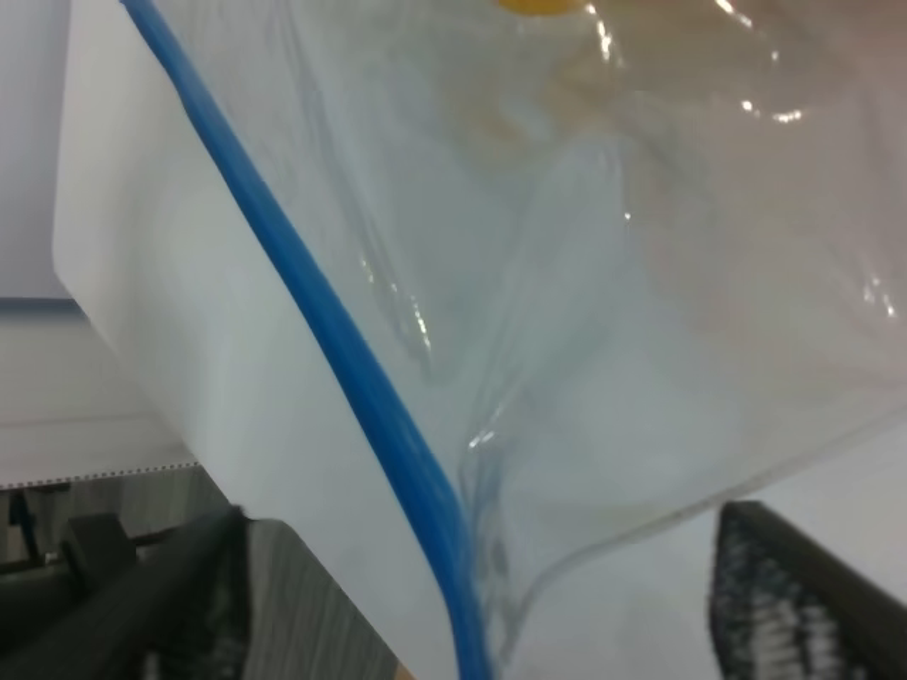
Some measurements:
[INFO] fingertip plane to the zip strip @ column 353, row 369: 220 millimeters
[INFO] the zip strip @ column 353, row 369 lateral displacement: left by 43 millimeters
